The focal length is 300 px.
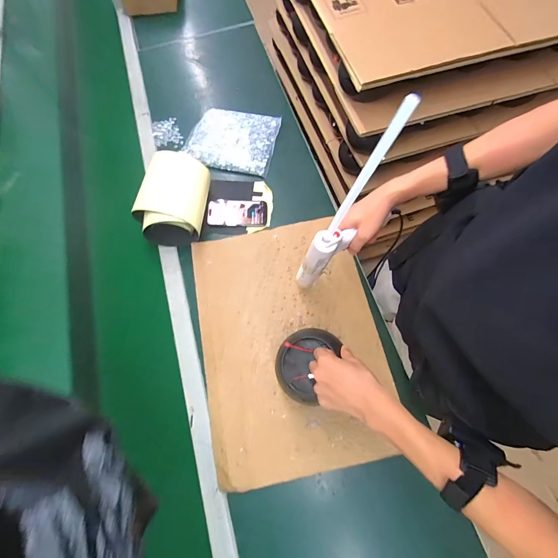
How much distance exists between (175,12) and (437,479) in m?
1.45

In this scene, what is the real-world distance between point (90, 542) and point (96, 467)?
37mm

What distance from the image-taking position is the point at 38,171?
1.04 m

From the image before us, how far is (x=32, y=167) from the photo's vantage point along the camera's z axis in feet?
3.38

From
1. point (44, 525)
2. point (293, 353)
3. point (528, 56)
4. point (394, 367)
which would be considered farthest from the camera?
point (528, 56)

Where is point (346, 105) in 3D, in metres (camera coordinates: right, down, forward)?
(0.161, -0.413, 0.705)

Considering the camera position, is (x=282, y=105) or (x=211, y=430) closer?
(x=211, y=430)

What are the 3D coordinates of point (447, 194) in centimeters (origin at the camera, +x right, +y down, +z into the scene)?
(24.8, -12.4, 43.5)

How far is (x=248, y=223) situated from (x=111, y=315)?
0.50 metres

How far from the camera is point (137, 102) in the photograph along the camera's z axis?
2.824 ft

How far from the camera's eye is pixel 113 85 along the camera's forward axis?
0.94 m

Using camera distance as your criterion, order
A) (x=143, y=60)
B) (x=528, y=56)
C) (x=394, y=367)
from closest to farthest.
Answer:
(x=394, y=367) → (x=528, y=56) → (x=143, y=60)

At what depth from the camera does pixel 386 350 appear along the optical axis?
1.992 ft

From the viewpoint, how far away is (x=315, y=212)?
2.352 feet

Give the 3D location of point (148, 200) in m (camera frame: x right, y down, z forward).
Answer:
(-0.287, -0.172, 0.650)

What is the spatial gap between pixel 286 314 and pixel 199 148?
0.50 meters

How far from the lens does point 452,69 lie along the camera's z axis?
0.63 meters

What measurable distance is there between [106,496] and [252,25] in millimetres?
1248

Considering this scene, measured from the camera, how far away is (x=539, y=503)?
306 mm

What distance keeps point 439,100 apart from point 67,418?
85.7 cm

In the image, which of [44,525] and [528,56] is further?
[528,56]

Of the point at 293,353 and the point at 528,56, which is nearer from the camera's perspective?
the point at 293,353

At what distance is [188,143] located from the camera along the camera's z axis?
795 millimetres
